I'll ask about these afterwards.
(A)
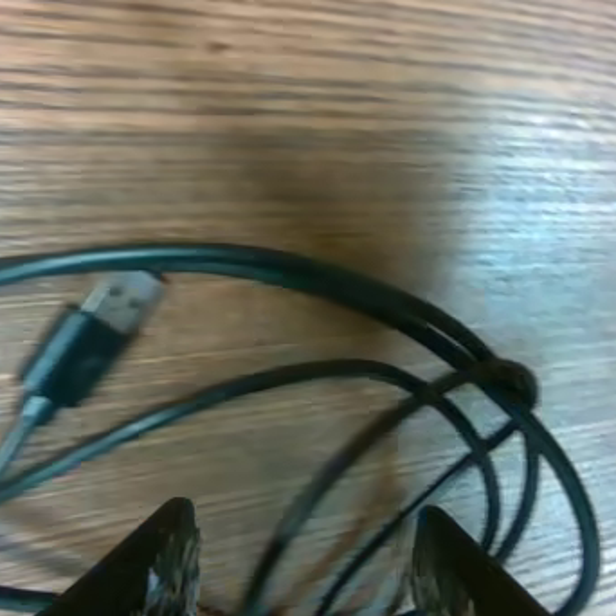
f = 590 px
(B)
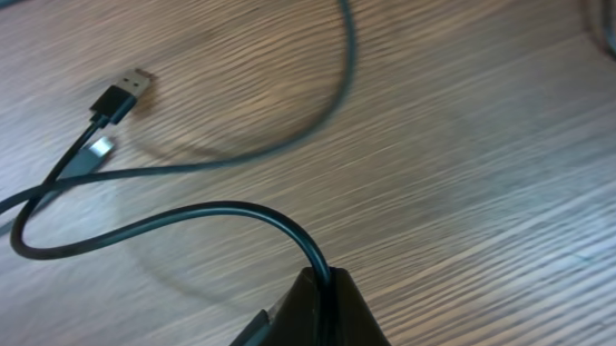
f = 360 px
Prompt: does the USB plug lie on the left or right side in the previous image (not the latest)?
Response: left

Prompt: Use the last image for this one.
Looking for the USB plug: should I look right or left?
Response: left

